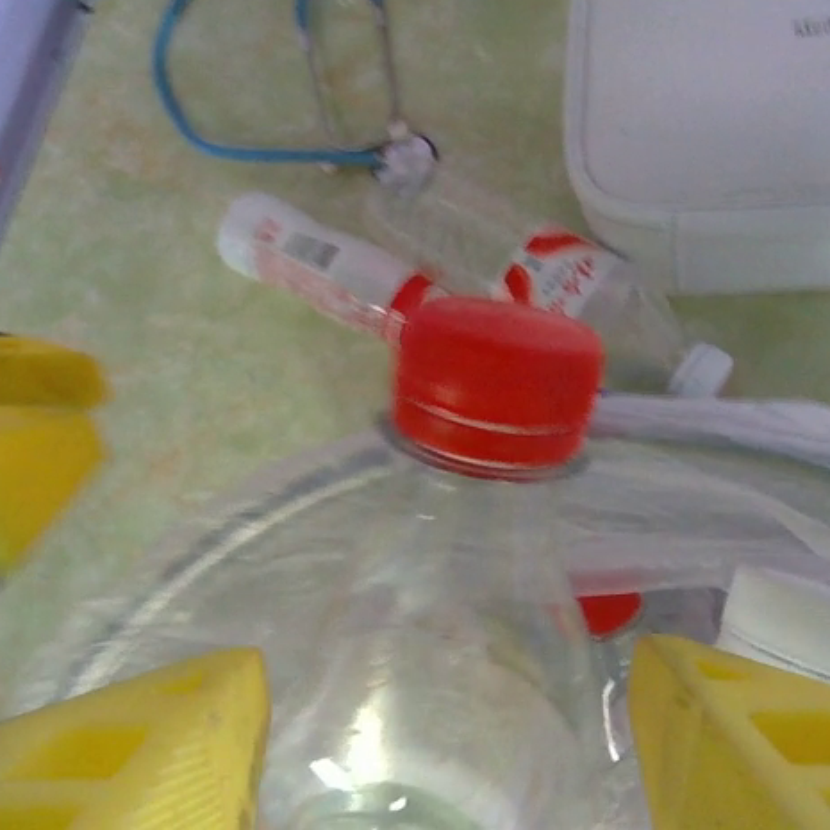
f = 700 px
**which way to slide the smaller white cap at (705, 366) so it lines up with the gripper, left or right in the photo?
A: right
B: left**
B

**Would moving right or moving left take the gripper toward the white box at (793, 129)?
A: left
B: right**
B

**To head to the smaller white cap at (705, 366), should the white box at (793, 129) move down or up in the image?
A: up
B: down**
B

